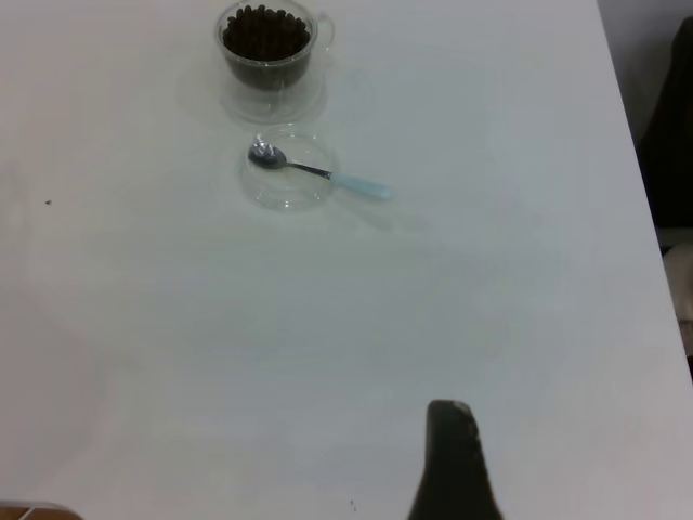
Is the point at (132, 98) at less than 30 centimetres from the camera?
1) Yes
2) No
2
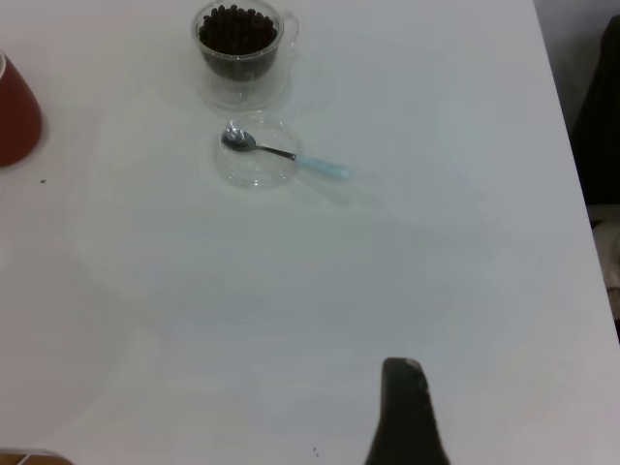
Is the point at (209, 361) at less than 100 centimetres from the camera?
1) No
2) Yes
2
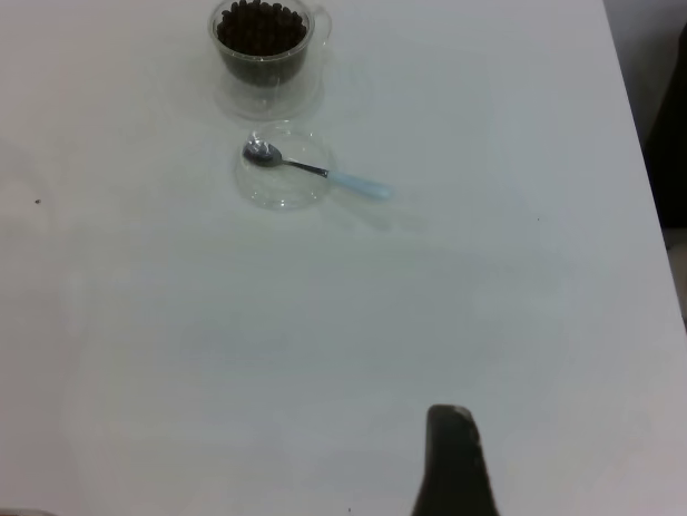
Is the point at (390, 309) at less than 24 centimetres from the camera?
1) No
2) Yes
1
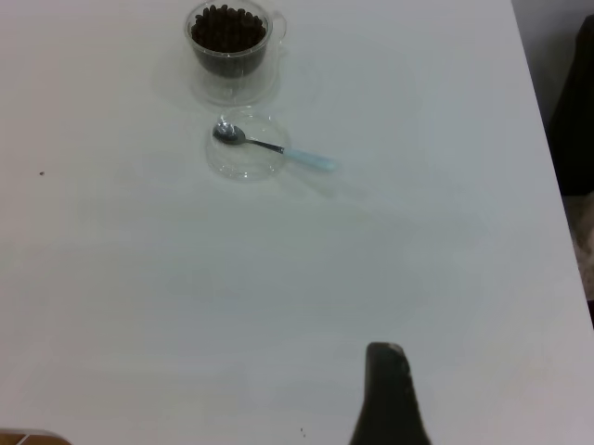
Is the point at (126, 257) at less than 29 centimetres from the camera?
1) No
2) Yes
1
